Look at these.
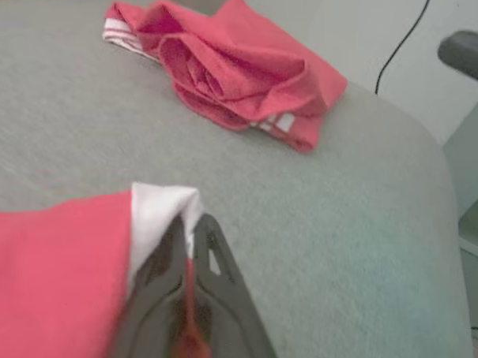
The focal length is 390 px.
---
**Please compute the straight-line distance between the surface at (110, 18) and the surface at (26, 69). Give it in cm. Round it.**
Around 11 cm.

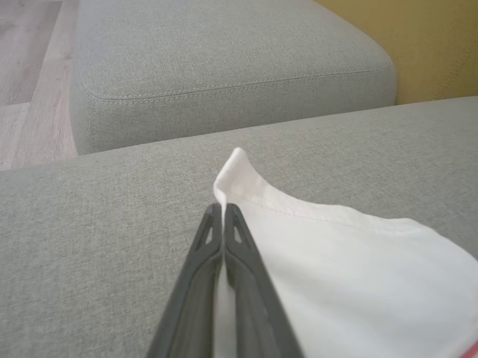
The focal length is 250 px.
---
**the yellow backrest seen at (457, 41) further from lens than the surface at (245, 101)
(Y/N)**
Y.

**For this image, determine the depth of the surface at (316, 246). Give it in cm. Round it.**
Around 14 cm.

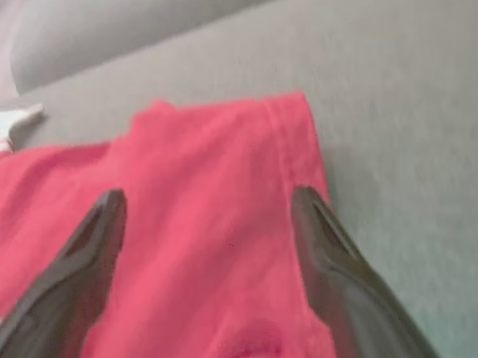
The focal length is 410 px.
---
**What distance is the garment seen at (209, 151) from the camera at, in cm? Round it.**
Around 17 cm.

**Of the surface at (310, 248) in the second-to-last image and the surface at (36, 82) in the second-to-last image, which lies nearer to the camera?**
The surface at (310, 248) in the second-to-last image.

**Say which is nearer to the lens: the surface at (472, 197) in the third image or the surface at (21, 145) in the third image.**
The surface at (472, 197) in the third image.

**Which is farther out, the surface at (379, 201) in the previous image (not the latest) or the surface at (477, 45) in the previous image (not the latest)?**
The surface at (477, 45) in the previous image (not the latest).

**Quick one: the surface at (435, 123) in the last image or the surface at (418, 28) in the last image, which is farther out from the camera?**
The surface at (418, 28) in the last image.

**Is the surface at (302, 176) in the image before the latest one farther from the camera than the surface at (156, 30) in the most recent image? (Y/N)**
N.

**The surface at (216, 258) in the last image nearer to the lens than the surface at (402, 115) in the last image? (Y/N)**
Y.

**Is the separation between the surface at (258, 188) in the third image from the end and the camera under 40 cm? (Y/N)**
Y.

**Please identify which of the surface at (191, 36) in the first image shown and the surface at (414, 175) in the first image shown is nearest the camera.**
The surface at (191, 36) in the first image shown.

